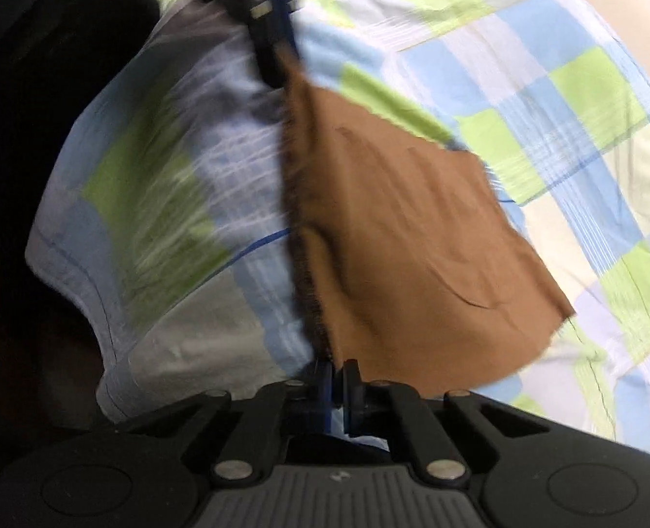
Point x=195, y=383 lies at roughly 19.9 cm from the camera.
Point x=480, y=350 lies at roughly 18.8 cm from the camera.
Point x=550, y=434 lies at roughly 5.8 cm from the camera.
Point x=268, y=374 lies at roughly 19.1 cm from the camera.
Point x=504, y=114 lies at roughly 52.7 cm from the camera.
